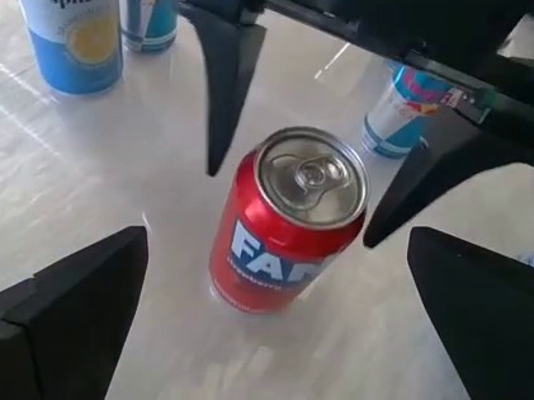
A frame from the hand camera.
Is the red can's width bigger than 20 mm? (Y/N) Y
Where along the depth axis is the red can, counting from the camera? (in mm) 175 mm
